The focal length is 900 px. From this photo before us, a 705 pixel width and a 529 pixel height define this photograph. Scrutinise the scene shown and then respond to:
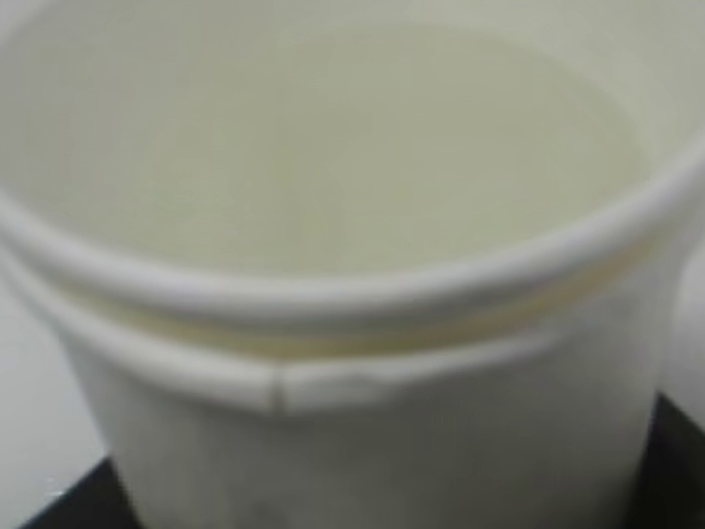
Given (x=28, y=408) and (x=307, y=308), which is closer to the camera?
(x=307, y=308)

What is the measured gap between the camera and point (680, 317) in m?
0.201

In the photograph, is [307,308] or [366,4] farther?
[366,4]

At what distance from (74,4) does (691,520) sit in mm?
73

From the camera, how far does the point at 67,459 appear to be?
19.4cm

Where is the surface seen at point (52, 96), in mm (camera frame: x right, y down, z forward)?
(-27, -15, 84)

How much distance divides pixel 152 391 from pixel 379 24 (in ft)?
0.166

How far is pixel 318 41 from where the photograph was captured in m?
0.100

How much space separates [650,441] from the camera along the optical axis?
0.314 feet

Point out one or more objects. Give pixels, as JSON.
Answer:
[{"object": "cup", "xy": [358, 286]}]

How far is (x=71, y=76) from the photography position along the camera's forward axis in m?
0.086

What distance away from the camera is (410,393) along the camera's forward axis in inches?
2.35

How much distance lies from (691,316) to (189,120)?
14.2cm

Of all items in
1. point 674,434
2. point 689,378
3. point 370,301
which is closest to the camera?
point 370,301

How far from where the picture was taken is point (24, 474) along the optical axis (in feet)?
0.631

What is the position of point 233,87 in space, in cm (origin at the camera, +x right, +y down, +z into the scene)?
(-1.3, -1.9, 10.0)

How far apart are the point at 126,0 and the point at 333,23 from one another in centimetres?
2.2

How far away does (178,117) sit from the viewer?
97mm
